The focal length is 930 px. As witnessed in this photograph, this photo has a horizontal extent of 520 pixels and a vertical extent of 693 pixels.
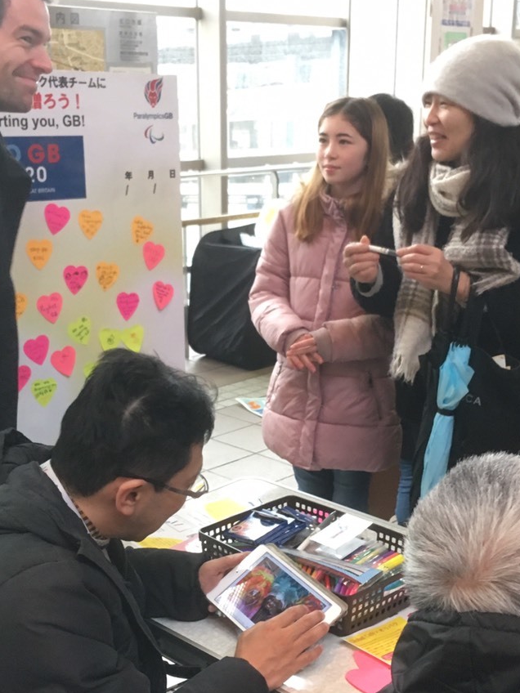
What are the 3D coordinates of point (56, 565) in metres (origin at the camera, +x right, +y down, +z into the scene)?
(-0.24, 0.26, 1.09)

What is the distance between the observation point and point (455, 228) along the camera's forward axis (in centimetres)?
208

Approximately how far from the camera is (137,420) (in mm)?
1219

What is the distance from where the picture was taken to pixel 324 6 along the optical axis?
622 centimetres

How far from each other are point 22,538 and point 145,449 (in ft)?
0.65

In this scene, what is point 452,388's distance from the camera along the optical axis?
2.00 m

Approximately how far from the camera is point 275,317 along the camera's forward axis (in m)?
2.36

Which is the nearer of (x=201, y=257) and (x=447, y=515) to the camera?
(x=447, y=515)

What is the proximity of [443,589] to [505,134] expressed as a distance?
1.30 meters

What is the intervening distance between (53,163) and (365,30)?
168 inches

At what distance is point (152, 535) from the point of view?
1754mm

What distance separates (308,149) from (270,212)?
3283 mm

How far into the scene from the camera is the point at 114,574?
46.5 inches

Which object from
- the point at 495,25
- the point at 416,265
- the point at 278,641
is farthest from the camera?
the point at 495,25

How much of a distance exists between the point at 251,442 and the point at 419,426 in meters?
2.14

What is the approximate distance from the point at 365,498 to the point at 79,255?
101 centimetres

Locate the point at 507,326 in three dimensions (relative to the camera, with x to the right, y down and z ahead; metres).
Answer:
(0.54, -0.04, 2.03)

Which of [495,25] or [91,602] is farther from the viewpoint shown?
[495,25]

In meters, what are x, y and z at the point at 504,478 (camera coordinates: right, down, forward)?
(0.28, 0.15, 1.06)

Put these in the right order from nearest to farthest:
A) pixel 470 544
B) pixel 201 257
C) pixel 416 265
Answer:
pixel 470 544 → pixel 416 265 → pixel 201 257

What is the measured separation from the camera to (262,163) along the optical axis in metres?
5.90

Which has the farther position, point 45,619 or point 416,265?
point 416,265

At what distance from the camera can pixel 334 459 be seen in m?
2.32
